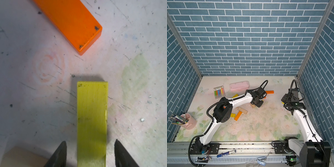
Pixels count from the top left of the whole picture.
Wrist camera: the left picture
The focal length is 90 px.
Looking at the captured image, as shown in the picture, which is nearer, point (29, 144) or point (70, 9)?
point (70, 9)

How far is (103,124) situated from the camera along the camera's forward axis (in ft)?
0.26

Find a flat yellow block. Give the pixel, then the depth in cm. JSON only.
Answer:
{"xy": [92, 115], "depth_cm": 7.9}

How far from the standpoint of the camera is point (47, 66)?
0.315ft

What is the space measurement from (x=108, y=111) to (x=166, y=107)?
2.38 inches

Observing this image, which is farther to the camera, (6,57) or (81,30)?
(6,57)

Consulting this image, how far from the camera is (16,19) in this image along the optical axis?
0.315ft

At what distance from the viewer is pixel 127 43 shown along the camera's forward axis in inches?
3.49

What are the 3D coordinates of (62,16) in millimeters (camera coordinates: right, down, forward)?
(-16, -50, 80)

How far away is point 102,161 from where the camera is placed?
0.08m

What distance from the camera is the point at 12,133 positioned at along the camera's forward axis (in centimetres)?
10.2

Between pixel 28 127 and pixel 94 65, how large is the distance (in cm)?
9.1

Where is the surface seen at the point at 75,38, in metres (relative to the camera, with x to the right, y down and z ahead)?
(-0.006, -0.034, 0.079)

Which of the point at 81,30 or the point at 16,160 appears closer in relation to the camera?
the point at 81,30

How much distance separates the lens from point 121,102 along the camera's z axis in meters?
0.09

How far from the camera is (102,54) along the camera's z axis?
0.298 feet

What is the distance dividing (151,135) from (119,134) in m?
0.03

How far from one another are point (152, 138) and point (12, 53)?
0.16m
